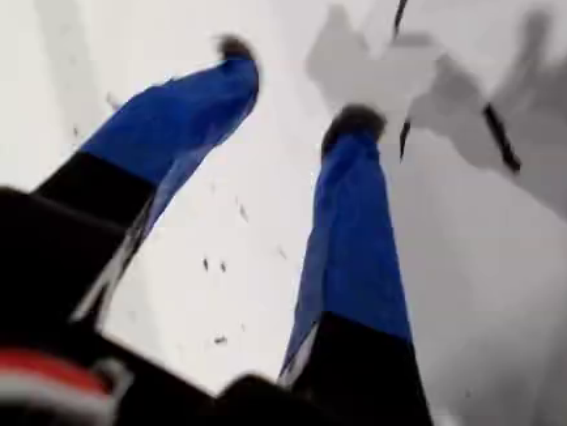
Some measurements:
Compared with the point at (447, 416), is the point at (276, 292) farther from the camera? True or false?

true

what is distance of the point at (405, 119) to the camera
Round it. Use a full sentence.

The camera sees the point at (405, 119) at a depth of 0.17 metres.

Out of the point at (550, 22) and the point at (446, 199), which one is the farther away? Use a full sentence.

Comparing the point at (550, 22) with the point at (446, 199), the object at greater depth is the point at (446, 199).

Estimate the distance from the camera to the point at (98, 73). Round it. Use a full sentence.

The estimated depth of the point at (98, 73) from the camera is 0.25 metres.

What's the distance from my viewpoint to the point at (537, 307)? Round it. Use a full sentence.

Seen from the camera, the point at (537, 307) lies at a depth of 0.16 metres.

What is the distance between the point at (446, 199) and the point at (276, 292), measured point to point? Round it. Use a full sentence.

Measured in 3D, the distance from the point at (446, 199) to the point at (276, 292) is 0.07 metres.

Measure the point at (405, 119) to the point at (537, 307), straight line. Round it. Use a full sentence.

The distance from the point at (405, 119) to the point at (537, 307) is 0.06 metres.

